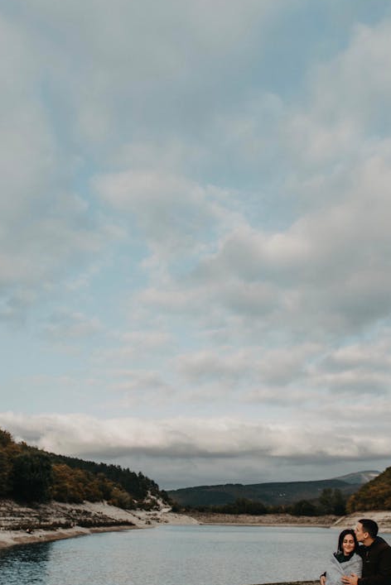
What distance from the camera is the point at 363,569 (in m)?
11.8

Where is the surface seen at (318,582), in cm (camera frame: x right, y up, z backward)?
(964, -2274, -4093)

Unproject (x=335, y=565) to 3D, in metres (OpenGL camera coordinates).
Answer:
(3.25, -6.33, -12.09)

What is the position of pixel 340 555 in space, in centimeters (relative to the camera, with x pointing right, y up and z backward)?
(337, -611, -1211)

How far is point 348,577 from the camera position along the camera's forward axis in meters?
11.7

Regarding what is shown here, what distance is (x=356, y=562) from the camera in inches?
465

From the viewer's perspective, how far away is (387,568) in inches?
455

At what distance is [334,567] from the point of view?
39.8 ft

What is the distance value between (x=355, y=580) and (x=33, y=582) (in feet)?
123

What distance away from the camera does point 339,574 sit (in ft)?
39.2

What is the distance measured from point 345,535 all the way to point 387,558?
999 mm

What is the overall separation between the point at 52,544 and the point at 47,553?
14.8 m

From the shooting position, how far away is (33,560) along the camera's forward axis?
55.2 meters

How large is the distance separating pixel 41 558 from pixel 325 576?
180ft

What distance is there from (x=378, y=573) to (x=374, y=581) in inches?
7.2

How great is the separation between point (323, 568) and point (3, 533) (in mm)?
45719

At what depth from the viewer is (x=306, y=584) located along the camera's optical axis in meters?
39.1

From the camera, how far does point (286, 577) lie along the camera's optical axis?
49817 mm
